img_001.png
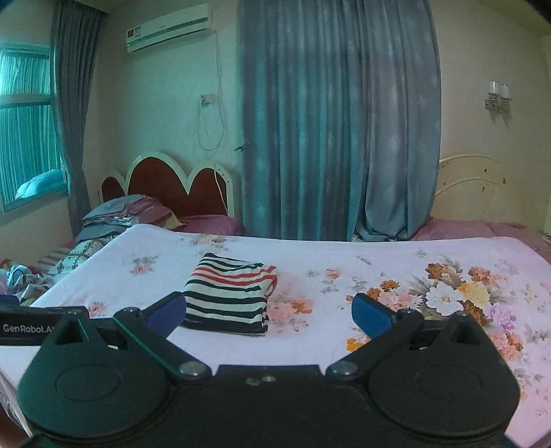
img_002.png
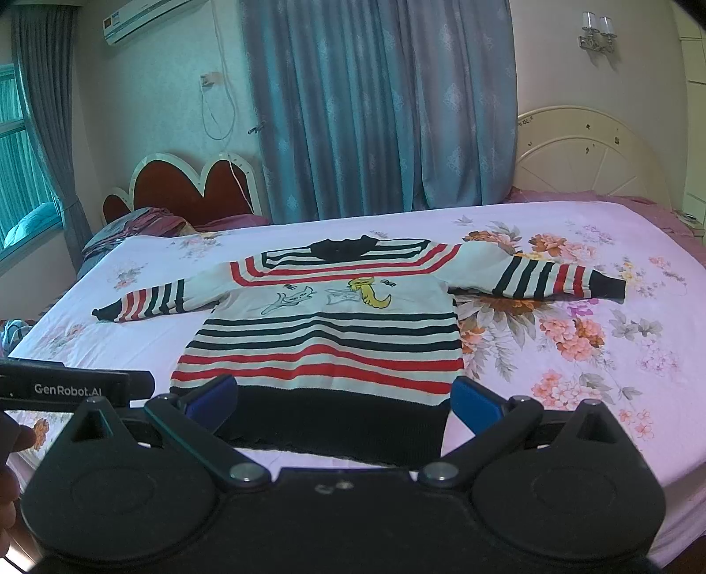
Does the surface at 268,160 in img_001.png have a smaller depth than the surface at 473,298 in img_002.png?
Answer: nope
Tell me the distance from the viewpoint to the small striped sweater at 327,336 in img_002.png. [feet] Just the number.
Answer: 1.5
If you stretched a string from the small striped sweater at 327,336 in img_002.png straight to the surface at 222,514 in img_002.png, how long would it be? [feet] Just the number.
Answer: 1.4
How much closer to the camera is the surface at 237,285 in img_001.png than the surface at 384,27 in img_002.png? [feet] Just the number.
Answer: 2.3
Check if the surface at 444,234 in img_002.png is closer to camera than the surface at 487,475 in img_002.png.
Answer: nope
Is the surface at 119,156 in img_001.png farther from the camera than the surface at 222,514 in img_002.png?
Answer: yep
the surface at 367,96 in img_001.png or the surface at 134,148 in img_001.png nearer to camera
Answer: surface at 367,96 in img_001.png
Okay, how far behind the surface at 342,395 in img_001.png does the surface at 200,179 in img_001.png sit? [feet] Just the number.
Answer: 6.3
